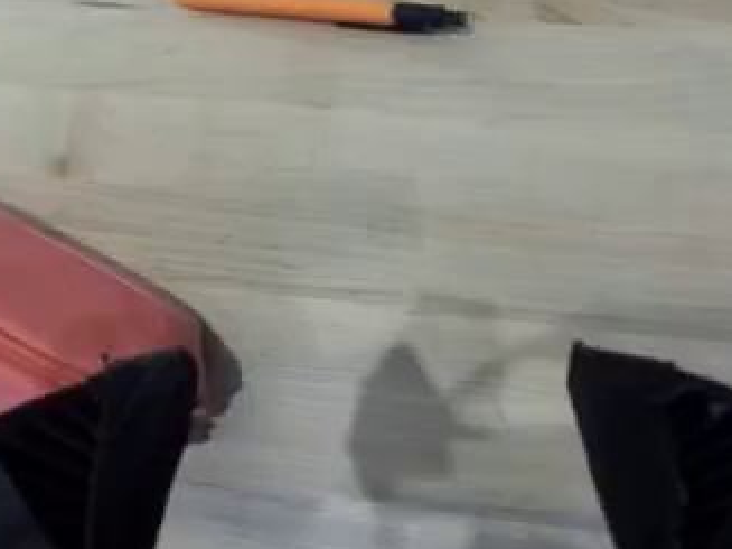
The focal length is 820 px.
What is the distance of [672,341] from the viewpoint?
35.5 centimetres

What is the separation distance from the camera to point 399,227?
383 mm

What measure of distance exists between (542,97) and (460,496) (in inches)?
7.29

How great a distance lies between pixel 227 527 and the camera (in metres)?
0.38

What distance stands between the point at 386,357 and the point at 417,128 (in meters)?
0.11

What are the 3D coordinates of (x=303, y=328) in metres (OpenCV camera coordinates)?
(-0.030, 0.025, 0.386)

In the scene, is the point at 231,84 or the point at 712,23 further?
the point at 231,84

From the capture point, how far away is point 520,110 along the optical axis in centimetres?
37.8

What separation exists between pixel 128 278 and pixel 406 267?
0.428 ft

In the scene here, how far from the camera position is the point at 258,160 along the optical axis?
15.71 inches

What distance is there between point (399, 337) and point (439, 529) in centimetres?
8.9

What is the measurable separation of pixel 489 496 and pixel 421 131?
0.17 m

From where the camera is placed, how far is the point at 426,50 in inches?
15.32

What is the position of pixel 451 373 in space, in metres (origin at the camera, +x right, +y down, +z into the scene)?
(0.039, 0.045, 0.371)

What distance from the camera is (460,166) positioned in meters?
0.38

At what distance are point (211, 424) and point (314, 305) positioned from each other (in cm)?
7.5

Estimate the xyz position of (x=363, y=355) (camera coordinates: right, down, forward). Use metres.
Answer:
(-0.001, 0.038, 0.380)

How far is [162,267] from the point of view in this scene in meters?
0.40

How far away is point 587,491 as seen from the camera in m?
0.36

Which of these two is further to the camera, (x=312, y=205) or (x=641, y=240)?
(x=312, y=205)
